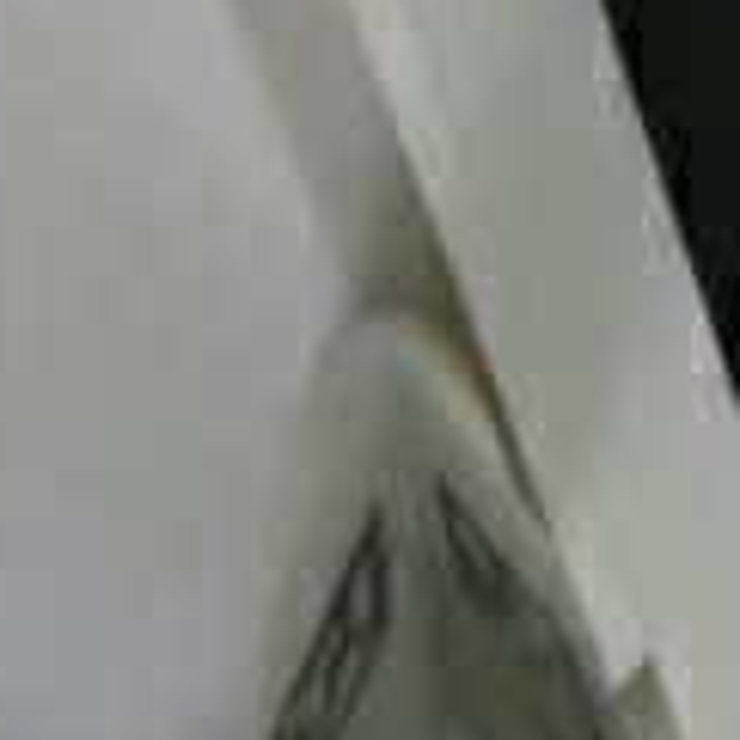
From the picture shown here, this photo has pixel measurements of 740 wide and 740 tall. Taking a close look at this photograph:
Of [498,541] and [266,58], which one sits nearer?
[498,541]

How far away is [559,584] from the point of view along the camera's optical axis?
0.12m

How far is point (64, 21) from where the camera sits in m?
0.15

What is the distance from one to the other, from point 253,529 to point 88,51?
50mm

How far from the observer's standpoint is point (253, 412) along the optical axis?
160 mm

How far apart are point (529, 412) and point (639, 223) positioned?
21 millimetres

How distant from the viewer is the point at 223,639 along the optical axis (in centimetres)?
16.4

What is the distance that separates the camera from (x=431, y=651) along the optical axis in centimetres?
7.9

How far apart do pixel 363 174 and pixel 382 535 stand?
0.06 m

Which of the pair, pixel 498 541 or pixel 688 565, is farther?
pixel 688 565

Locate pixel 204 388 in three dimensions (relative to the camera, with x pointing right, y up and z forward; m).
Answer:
(-0.027, -0.002, 0.159)

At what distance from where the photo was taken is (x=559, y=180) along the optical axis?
0.422 feet

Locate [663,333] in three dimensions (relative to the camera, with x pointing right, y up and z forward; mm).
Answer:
(40, 3, 131)

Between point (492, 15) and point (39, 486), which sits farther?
point (39, 486)

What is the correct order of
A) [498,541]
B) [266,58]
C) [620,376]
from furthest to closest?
1. [266,58]
2. [620,376]
3. [498,541]

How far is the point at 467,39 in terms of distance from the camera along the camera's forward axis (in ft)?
0.41

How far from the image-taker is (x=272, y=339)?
15.8cm

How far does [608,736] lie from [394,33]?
5.8 cm

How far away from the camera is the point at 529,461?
0.13m

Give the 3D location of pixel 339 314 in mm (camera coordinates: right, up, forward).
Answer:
(-5, 5, 158)

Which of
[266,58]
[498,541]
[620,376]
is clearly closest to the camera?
[498,541]

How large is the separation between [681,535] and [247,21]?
7.9cm
